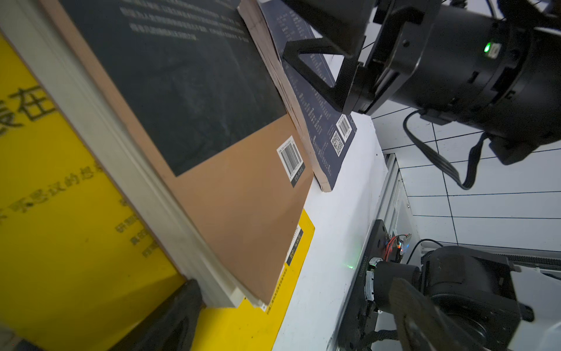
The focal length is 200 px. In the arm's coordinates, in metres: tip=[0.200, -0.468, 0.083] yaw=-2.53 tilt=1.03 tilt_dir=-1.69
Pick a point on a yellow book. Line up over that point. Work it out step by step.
Yellow book: at (60, 213)
Where the gripper would land: (264, 280)
Gap right in the picture: about -0.079 m
Gap up in the picture: about 0.032 m
Picture right, in the arm's axes = (cos(yaw), sin(yaw)) = (cos(-2.53), sin(-2.53)) = (-0.819, -0.574)
Picture up, in the arm's axes = (-sin(yaw), cos(yaw)) = (0.574, -0.819)
Move = gap right * picture right + gap up * picture up = -0.079 * (-0.819, -0.574) + 0.032 * (0.574, -0.819) = (0.083, 0.019) m
New position = tip + move = (0.200, -0.468) + (0.083, 0.019) = (0.283, -0.449) m
Distance to move = sqrt(0.083^2 + 0.019^2) = 0.085 m
Lined up before moving (within 0.02 m)? 0.085 >= 0.02, so no
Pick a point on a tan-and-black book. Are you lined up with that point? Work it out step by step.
Tan-and-black book: at (213, 122)
Where the gripper would land: (264, 280)
Gap right in the picture: about -0.034 m
Gap up in the picture: about 0.077 m
Picture right, in the arm's axes = (cos(yaw), sin(yaw)) = (cos(-2.53), sin(-2.53)) = (-0.819, -0.574)
Picture up, in the arm's axes = (-sin(yaw), cos(yaw)) = (0.574, -0.819)
Move = gap right * picture right + gap up * picture up = -0.034 * (-0.819, -0.574) + 0.077 * (0.574, -0.819) = (0.072, -0.044) m
New position = tip + move = (0.200, -0.468) + (0.072, -0.044) = (0.272, -0.512) m
Distance to move = sqrt(0.072^2 + (-0.044)^2) = 0.084 m
Lined up (within 0.02 m)? 0.084 >= 0.02, so no
